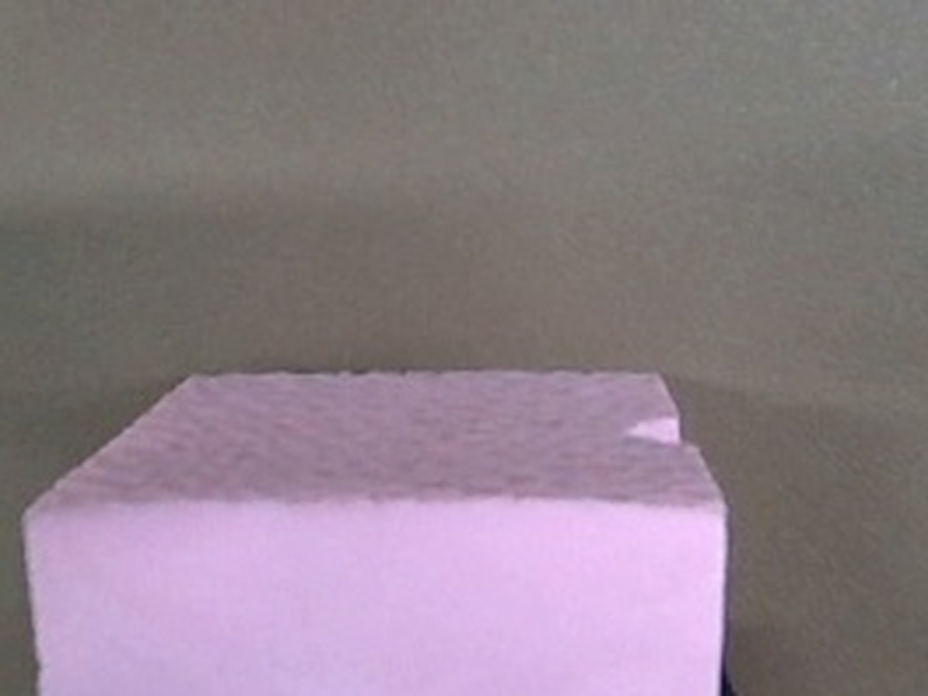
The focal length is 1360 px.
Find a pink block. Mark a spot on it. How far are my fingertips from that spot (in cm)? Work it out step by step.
Where the fingertips would meet: at (415, 666), depth ≈ 16.4 cm
Pink block: at (383, 624), depth ≈ 10.9 cm
Ahead = object depth − fingertip depth = 10.9 − 16.4 = -5.5 cm
Right of the fingertips ≈ 0.1 cm
Down from the fingertips ≈ -2.3 cm
Distance = √(ahead² + right² + down²) = √((-5.5)² + 0.1² + (-2.3)²) = 6.0 cm
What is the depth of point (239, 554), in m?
0.109
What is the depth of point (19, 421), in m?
0.178
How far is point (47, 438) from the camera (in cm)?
17.8
